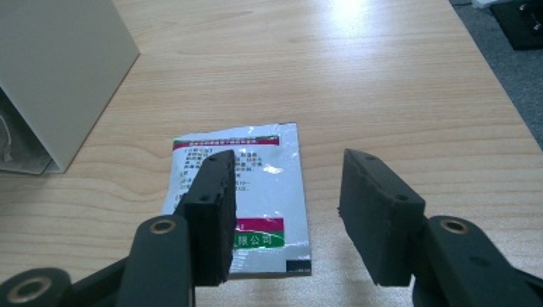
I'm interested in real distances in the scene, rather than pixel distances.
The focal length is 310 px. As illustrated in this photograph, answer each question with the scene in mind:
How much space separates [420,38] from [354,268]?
16.3cm

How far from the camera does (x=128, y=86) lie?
23.1cm

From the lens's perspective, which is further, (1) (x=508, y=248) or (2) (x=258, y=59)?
(2) (x=258, y=59)

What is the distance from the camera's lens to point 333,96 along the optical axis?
0.611 feet

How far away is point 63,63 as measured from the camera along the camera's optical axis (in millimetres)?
182

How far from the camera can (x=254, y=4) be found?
0.912 feet

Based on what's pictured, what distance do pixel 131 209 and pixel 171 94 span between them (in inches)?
3.57

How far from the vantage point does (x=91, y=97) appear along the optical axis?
0.204m

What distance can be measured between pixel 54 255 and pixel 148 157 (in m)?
0.068

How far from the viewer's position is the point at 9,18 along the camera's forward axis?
0.497 ft

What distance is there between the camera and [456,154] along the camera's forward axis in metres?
0.149

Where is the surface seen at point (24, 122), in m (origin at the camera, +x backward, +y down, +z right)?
(-0.165, -0.017, -0.138)

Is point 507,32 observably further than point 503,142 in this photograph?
Yes

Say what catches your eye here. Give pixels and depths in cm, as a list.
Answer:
- silver packet (261, 171): 15.5 cm

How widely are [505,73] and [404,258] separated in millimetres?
1225

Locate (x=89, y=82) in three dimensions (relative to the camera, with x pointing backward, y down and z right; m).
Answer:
(-0.202, -0.048, -0.123)

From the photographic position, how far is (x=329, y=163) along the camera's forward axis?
15.7 cm

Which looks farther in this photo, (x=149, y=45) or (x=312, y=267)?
(x=149, y=45)
